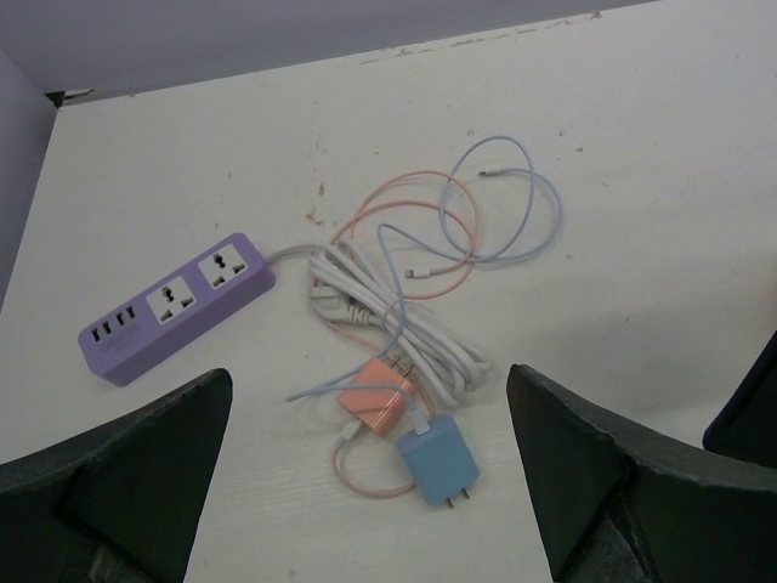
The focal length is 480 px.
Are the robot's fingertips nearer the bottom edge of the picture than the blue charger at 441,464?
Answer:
no
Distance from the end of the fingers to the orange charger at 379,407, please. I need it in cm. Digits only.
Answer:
19.5
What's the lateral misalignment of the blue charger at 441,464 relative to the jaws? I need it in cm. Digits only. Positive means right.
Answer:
+3.8
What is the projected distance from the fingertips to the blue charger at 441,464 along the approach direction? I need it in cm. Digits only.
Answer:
4.2
